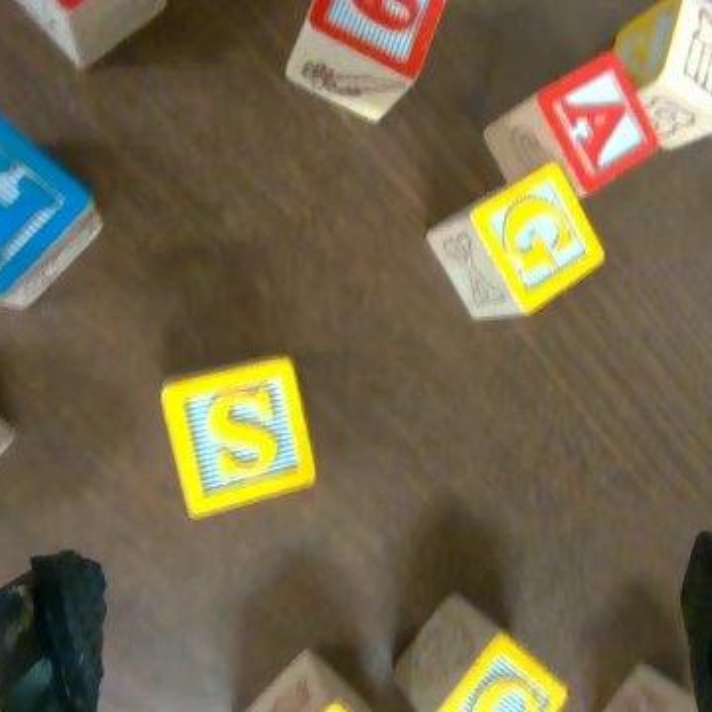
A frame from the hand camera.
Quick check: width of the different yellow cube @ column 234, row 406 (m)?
0.030 meters
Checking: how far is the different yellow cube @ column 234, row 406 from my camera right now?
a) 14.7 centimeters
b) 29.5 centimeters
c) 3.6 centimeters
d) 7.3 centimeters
a
